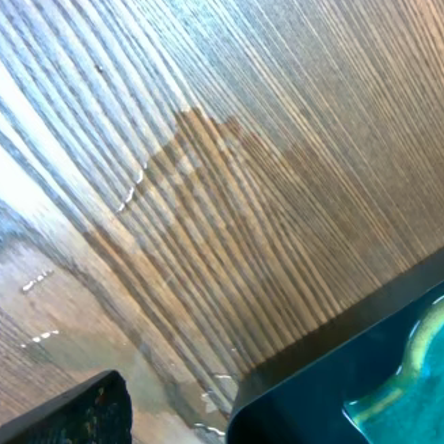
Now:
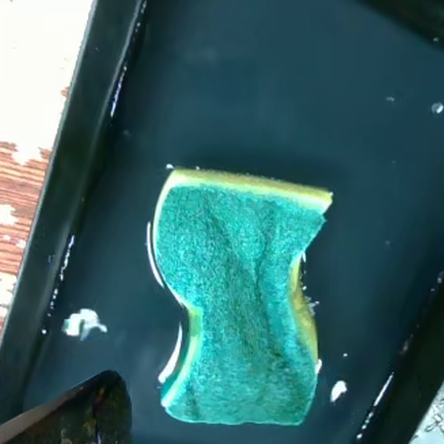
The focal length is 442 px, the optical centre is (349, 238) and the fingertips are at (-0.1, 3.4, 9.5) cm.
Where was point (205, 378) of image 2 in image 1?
[395, 418]
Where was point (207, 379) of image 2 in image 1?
[395, 419]
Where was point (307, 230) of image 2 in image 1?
out of view
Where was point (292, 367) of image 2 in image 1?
[439, 442]
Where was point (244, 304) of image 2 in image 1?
out of view
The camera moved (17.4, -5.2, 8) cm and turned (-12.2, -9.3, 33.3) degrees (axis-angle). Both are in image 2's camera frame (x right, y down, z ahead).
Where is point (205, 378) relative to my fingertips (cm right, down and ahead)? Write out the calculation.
In image 1: (395, 418)
Lens distortion: small
With the camera's turn undone = (395, 418) rotated by (12.2, 9.3, -33.3) degrees = (527, 252)
Parallax in x = 527 - 205 = 322 px
Pixels from centre = 527 - 349 = 178 px
Depth = (focal length * move right - pixels from centre * move ahead) / parallax = (442 * 17.4 - 178 * 8) / 322 = (7690.8 - 1424) / 322 = 6266.8 / 322 = 19.5 cm
Right of the camera = (x - centre x) * depth / focal length = (205 - 349) * 19.5 / 442 = -6.4 cm
Down from the camera = (y - centre y) * depth / focal length = (378 - 238) * 19.5 / 442 = 6.2 cm
Offset = (right, down, depth) - fingertips = (-6.4, 6.2, 19.5) - (-0.1, 3.4, 9.5) = (-6.3, 2.8, 10.0) cm
Between the fingers? no
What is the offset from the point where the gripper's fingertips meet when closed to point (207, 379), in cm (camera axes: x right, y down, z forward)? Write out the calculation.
In image 1: (395, 419)
Lens distortion: small
With the camera's turn undone = (395, 419) rotated by (12.2, 9.3, -33.3) degrees = (528, 253)
Parallax in x = 528 - 207 = 321 px
Pixels from centre = 528 - 349 = 179 px
Depth = (focal length * move right - pixels from centre * move ahead) / parallax = (442 * 17.4 - 179 * 8) / 321 = (7690.8 - 1432) / 321 = 6258.8 / 321 = 19.5 cm
Right of the camera = (x - centre x) * depth / focal length = (207 - 349) * 19.5 / 442 = -6.3 cm
Down from the camera = (y - centre y) * depth / focal length = (379 - 238) * 19.5 / 442 = 6.2 cm
Offset = (right, down, depth) - fingertips = (-6.3, 6.2, 19.5) - (-0.1, 3.4, 9.5) = (-6.2, 2.8, 10.0) cm
Between the fingers? no
